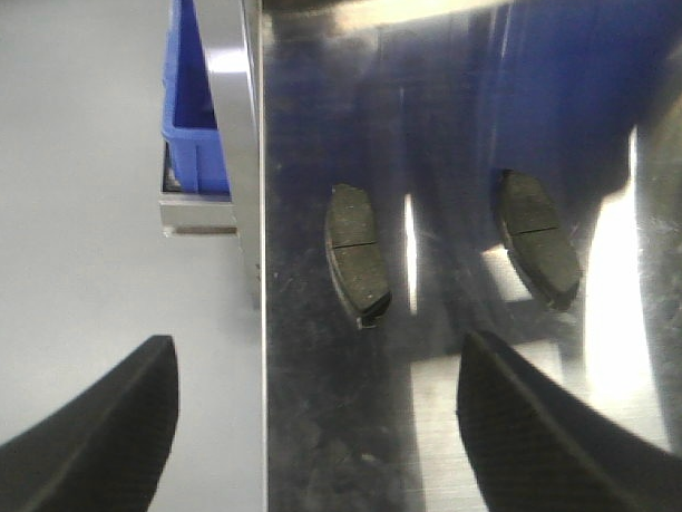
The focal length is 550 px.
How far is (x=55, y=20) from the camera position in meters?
1.630

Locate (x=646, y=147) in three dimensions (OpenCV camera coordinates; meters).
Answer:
(0.242, -0.086, 0.448)

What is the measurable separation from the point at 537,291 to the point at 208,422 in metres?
0.854

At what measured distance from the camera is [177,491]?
1014 mm

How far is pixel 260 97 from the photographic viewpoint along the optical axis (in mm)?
450

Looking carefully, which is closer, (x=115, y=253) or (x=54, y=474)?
(x=54, y=474)

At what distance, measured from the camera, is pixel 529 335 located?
36.1 cm

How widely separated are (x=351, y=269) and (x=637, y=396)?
0.188 m

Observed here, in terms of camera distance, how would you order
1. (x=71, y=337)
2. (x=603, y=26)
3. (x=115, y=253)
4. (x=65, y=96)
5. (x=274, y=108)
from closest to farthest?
(x=274, y=108) → (x=603, y=26) → (x=71, y=337) → (x=115, y=253) → (x=65, y=96)

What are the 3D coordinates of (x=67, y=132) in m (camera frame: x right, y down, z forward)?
(-0.710, -0.322, 1.414)

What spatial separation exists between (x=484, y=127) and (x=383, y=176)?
0.099 meters

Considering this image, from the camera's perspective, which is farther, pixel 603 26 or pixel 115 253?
pixel 115 253

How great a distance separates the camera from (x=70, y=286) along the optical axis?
1200mm

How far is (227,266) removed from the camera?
4.075 feet

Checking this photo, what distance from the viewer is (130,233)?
1.277 metres

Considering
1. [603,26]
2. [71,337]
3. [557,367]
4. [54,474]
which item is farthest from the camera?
[71,337]

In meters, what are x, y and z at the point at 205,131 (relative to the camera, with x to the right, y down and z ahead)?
(-0.197, -0.182, 0.793)

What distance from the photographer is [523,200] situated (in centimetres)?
40.0

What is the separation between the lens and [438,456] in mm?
320

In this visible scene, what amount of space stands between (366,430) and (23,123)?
1.451m

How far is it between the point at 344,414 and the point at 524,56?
0.357 m

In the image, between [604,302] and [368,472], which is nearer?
[368,472]

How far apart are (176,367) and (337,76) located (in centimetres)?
39.5
